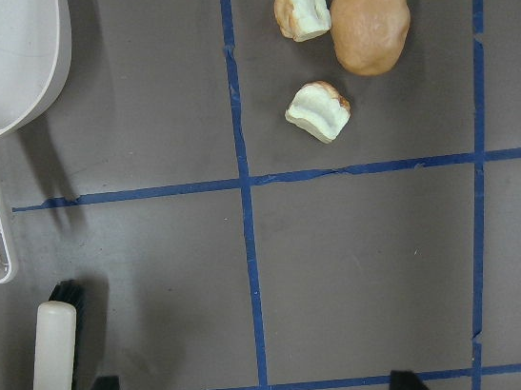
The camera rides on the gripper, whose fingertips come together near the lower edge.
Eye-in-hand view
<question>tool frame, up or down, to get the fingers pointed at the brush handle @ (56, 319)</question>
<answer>It's down.</answer>
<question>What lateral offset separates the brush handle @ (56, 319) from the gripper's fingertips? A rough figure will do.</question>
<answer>For the brush handle @ (56, 319): 17 centimeters left.</answer>
